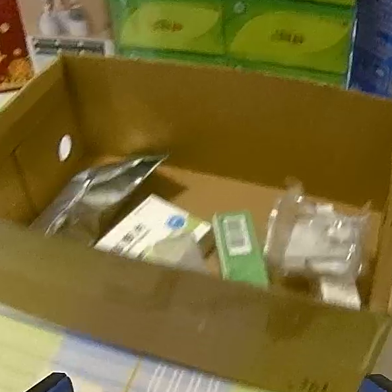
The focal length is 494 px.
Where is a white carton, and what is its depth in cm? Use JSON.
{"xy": [152, 228], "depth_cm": 42.0}
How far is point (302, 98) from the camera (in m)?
0.39
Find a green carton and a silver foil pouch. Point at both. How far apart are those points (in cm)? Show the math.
Green carton: at (241, 245), depth ~ 36.9 cm
Silver foil pouch: at (93, 198), depth ~ 42.1 cm
Difference in the image plane ~ 13.4 cm
Depth difference = 42.1 - 36.9 = 5.2 cm
Total distance = sqrt(difference in the image plane**2 + depth difference**2) = sqrt(13.4**2 + 5.2**2) = 14.4 cm
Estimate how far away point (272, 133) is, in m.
0.43
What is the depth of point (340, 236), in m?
0.37
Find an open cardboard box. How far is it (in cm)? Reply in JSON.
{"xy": [152, 307], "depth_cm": 30.9}
